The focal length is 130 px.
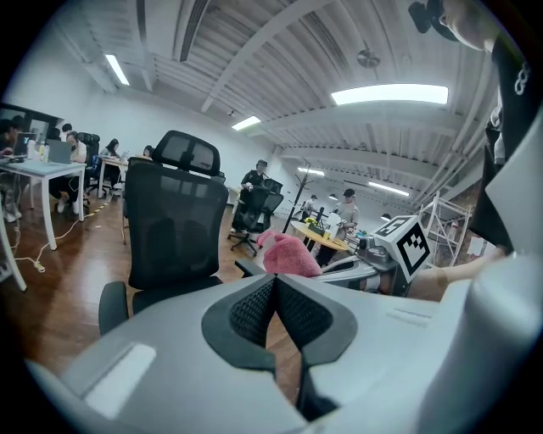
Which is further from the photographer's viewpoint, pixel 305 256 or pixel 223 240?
pixel 223 240

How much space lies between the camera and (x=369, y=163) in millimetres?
2498

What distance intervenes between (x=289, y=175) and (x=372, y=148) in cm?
276.0

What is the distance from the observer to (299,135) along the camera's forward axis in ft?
10.509

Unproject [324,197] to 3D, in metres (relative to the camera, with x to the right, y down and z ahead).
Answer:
(1.951, -0.667, 4.671)

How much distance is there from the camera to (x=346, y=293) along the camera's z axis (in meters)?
0.069

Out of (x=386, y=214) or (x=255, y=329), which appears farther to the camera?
(x=386, y=214)

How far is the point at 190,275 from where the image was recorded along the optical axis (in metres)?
0.512

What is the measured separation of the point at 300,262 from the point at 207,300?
132 millimetres

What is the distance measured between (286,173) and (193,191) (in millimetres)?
4381

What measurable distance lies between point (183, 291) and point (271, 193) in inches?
55.47

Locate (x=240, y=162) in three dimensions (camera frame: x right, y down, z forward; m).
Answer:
(-1.031, -1.651, 3.814)

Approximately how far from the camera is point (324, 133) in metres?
2.683

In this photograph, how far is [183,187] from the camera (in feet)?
1.460

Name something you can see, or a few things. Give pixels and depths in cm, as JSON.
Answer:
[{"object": "cloth", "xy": [288, 255], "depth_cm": 17.4}]

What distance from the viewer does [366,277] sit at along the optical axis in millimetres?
135

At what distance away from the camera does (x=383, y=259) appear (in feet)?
0.446

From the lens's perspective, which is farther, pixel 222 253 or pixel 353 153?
pixel 353 153
